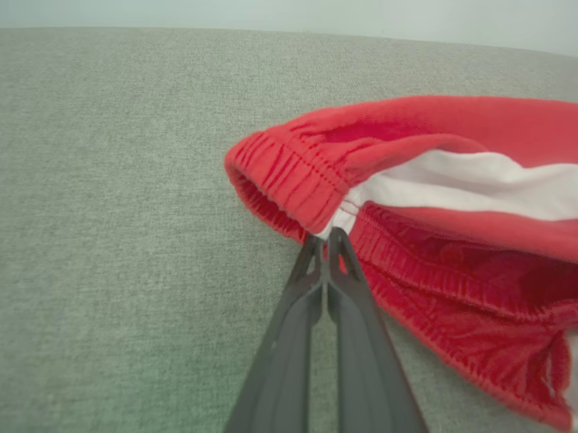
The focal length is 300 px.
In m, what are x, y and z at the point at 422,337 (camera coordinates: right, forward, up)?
(0.053, 0.109, -0.049)

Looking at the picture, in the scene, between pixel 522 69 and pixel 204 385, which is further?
pixel 522 69

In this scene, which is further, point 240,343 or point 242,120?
point 242,120

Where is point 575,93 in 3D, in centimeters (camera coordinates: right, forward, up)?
(26.1, 23.4, 11.4)

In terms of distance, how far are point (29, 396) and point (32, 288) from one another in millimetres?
40

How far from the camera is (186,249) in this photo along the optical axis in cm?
13.0

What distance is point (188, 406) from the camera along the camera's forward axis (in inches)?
3.91

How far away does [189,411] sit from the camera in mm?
99

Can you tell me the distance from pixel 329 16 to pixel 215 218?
397mm

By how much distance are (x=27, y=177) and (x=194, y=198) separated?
0.082 metres

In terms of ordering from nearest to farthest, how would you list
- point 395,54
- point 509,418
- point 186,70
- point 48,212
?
point 509,418, point 48,212, point 186,70, point 395,54

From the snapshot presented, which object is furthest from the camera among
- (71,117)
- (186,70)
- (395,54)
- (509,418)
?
(395,54)

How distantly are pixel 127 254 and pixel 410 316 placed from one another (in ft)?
0.394

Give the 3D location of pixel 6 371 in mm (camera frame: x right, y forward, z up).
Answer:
(-98, 104, -54)

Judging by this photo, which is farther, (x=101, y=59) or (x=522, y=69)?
(x=522, y=69)

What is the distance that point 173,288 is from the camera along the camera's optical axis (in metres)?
0.120

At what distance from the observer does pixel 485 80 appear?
231mm

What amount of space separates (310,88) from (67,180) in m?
0.150

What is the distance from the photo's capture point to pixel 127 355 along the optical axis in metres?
0.107

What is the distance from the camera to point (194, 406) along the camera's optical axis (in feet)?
0.326

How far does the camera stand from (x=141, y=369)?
10.5 cm

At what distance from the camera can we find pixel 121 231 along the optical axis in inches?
5.25

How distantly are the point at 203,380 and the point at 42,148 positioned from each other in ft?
0.479
